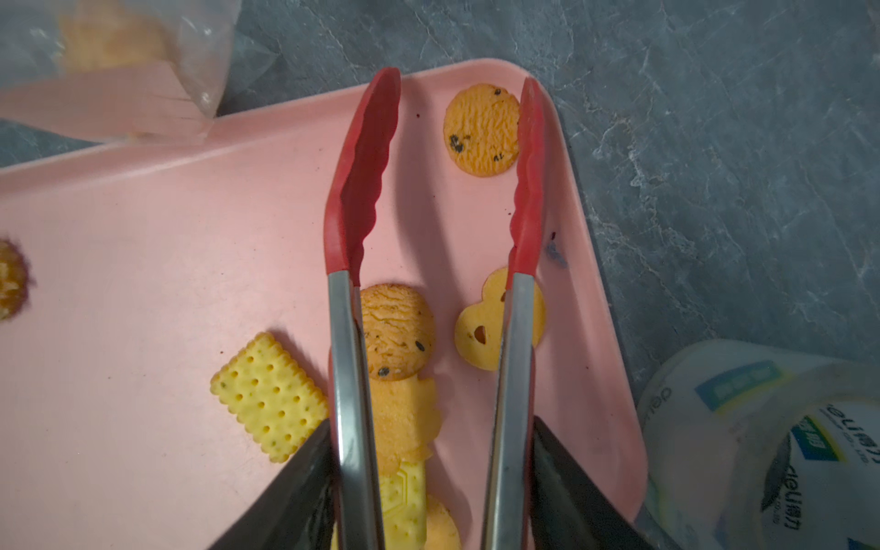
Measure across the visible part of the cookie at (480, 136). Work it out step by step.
Actual span: about 4.4 cm
Edges: (480, 176), (482, 84)
Span in pixels = sqrt((482 - 480)^2 + (176 - 84)^2) = 92 px
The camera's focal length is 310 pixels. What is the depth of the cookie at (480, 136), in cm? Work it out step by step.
Distance from the camera = focal length * actual span / span in pixels = 310 * 4.4 / 92 = 14.8 cm
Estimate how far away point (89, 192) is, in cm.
14.4
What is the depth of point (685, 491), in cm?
13.0
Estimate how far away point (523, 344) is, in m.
0.081
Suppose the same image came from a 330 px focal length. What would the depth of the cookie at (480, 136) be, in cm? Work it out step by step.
Distance from the camera = focal length * actual span / span in pixels = 330 * 4.4 / 92 = 15.8 cm
